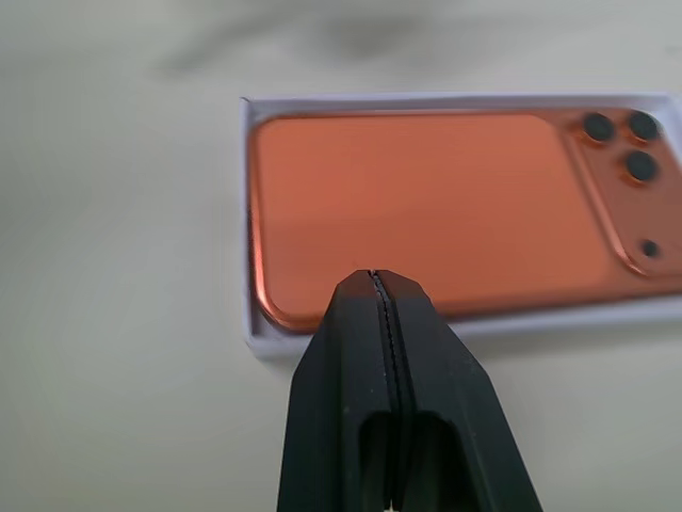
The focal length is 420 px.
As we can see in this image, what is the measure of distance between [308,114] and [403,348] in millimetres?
113

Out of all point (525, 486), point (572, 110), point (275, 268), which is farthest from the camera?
point (572, 110)

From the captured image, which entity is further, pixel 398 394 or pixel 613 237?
pixel 613 237

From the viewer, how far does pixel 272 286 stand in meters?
0.124

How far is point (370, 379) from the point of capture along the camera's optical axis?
0.199 ft

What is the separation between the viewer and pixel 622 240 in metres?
0.149

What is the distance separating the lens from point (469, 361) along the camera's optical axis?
6.6 cm

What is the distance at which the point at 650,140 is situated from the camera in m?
0.167

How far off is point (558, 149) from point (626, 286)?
0.057 meters

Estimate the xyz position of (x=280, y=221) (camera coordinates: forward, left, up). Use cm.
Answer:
(13.3, 1.7, 1.1)

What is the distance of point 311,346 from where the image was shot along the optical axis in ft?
0.229

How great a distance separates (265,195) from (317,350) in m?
0.079

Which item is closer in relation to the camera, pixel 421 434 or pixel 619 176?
pixel 421 434

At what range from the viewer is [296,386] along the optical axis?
65 millimetres

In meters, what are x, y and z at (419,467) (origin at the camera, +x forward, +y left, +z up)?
(0.060, -0.012, -0.030)

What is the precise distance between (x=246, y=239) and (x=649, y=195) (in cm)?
15.3

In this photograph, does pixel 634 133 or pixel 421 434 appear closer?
pixel 421 434

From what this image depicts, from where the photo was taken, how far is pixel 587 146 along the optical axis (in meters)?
0.165

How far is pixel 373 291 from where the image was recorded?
0.080 meters

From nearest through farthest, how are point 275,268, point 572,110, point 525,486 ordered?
1. point 525,486
2. point 275,268
3. point 572,110

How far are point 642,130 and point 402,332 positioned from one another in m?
0.165

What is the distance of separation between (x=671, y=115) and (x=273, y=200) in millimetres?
190

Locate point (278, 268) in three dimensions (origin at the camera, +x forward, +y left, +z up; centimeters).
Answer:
(12.6, 1.7, -0.4)
